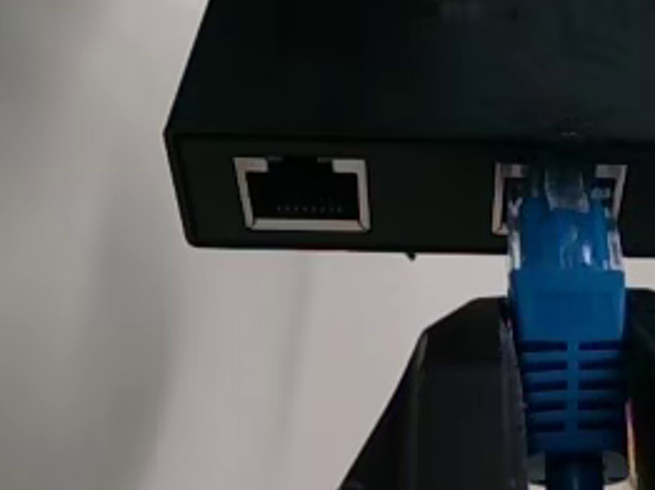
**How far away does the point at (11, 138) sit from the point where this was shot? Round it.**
0.24 meters.

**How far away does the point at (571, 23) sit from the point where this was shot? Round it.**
0.12 meters.

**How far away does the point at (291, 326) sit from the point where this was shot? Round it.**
0.30 meters.

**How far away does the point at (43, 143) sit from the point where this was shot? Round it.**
0.25 meters.

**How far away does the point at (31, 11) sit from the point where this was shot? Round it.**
0.27 meters.

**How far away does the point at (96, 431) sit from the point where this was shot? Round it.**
0.22 meters.

